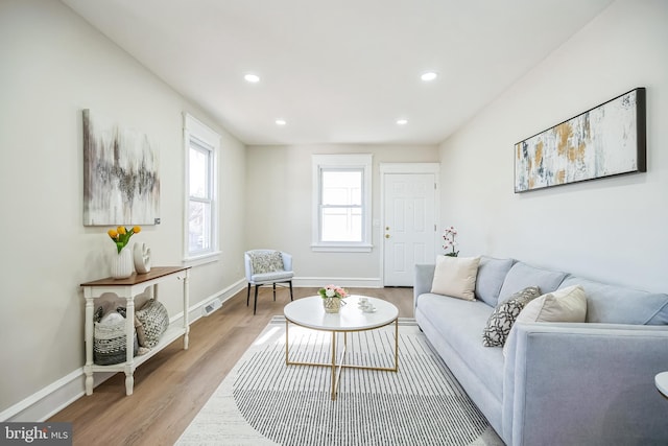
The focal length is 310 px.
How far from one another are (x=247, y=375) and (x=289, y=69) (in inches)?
100

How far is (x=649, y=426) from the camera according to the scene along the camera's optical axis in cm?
128

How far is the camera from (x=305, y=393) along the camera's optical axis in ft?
6.82

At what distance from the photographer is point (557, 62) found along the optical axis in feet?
7.68

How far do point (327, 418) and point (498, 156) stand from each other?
3.01 meters

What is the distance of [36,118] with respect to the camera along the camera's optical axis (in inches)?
69.0

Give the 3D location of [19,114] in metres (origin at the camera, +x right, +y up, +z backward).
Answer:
(-1.71, 0.59, -1.67)

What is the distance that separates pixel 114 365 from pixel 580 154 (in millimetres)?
3454

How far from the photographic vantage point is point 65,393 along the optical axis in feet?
6.24

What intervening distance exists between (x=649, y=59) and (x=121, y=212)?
3.53 m

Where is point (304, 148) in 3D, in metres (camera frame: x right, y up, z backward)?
(-0.52, 1.30, -5.38)

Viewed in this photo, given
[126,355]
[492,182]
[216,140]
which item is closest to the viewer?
[126,355]

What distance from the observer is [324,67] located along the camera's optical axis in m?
2.66

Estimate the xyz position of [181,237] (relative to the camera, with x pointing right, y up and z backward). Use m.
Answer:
(-1.65, -0.16, -3.30)

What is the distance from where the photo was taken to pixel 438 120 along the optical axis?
408 cm

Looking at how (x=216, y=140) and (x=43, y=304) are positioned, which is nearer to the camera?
(x=43, y=304)

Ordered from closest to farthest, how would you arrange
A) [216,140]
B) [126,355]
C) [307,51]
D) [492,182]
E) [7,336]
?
[7,336] < [126,355] < [307,51] < [492,182] < [216,140]

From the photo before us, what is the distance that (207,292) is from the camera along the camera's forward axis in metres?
3.90

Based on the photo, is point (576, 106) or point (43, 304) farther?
point (576, 106)

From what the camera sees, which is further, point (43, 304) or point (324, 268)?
point (324, 268)

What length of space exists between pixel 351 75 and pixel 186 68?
4.81 ft

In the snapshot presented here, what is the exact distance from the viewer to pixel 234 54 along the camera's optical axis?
2463mm

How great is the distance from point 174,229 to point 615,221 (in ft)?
11.9
